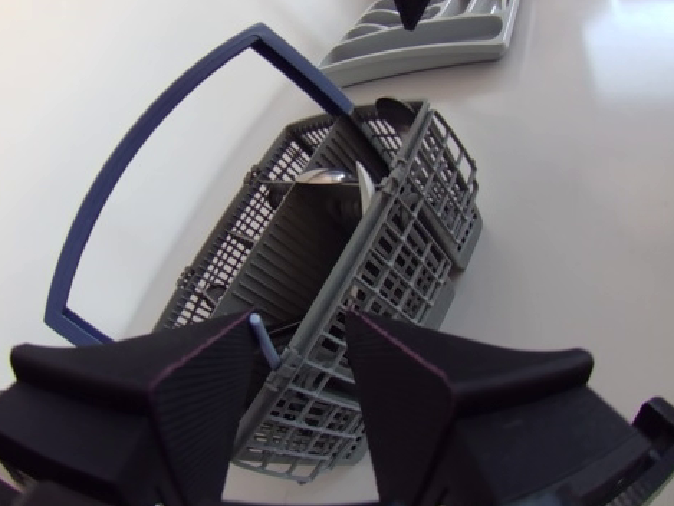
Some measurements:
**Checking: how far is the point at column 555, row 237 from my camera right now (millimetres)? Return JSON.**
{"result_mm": 196}

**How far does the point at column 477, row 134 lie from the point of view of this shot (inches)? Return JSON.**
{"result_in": 11.4}

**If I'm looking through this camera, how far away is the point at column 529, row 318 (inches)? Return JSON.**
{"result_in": 7.3}

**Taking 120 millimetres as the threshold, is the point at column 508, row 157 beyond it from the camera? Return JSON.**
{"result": true}

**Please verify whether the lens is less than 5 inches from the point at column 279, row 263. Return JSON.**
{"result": false}

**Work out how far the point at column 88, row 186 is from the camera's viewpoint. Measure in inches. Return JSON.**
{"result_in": 20.1}

